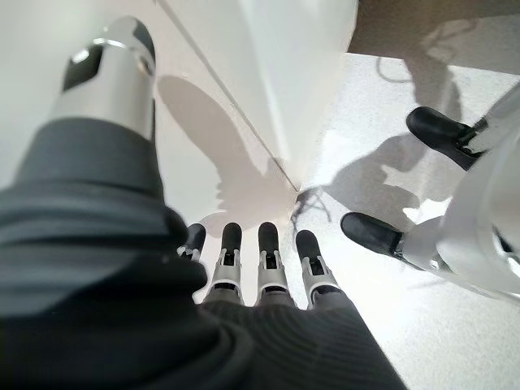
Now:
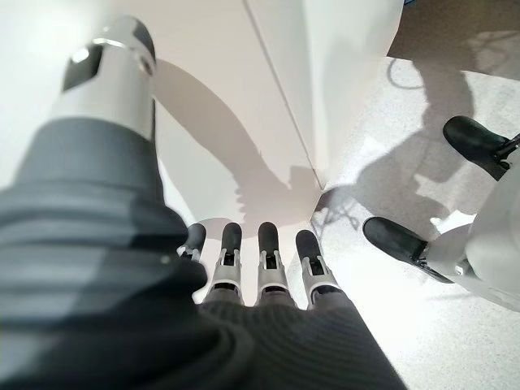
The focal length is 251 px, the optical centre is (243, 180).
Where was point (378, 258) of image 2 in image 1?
[357, 253]
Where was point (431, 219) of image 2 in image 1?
[403, 210]
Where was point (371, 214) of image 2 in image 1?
[347, 209]
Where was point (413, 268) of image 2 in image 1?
[392, 259]
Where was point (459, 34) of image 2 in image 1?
[413, 26]
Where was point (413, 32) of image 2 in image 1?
[370, 27]
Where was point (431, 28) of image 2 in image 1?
[386, 21]
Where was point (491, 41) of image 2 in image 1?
[444, 30]
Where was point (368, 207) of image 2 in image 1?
[343, 202]
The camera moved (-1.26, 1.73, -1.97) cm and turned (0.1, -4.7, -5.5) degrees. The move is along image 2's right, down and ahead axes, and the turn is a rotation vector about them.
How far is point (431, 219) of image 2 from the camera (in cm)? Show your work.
In image 1: (403, 210)
Lens distortion: too large to triangulate
Depth by eye ≈ 55.3 cm
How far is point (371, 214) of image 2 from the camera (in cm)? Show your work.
In image 1: (347, 209)
Lens distortion: small
Without the rotation = (347, 209) rotated by (-0.1, 4.7, 5.5) degrees = (369, 222)
Shift in y = 222 − 214 = 8 px, too small to triangulate
Depth by eye ≈ 59.1 cm
